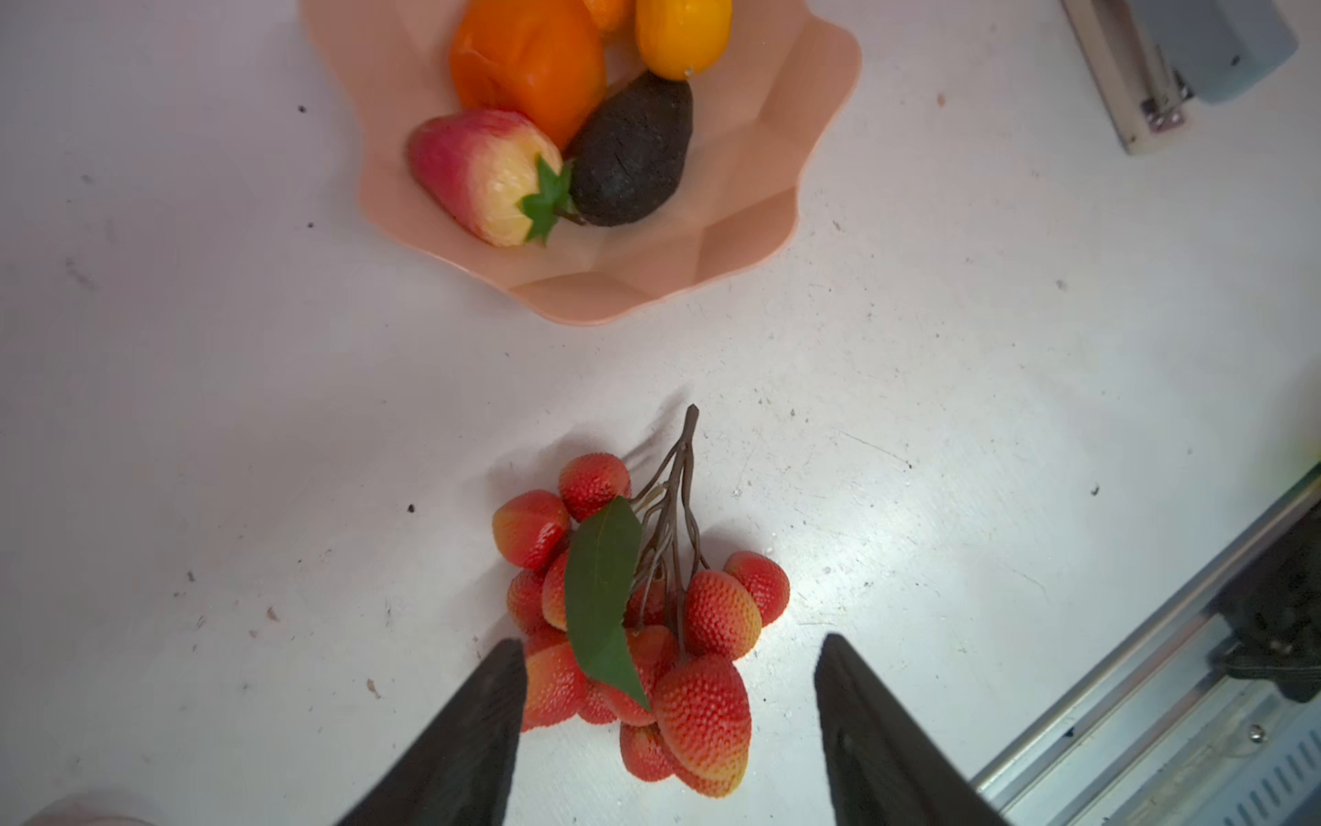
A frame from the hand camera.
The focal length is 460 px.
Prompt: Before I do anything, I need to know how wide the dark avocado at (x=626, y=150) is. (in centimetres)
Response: Roughly 5.7 centimetres

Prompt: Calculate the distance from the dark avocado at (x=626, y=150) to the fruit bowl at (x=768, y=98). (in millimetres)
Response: Roughly 92 millimetres

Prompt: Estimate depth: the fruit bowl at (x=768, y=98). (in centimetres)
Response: Roughly 25.6 centimetres

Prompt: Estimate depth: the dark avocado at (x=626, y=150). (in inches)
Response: Roughly 8.9 inches

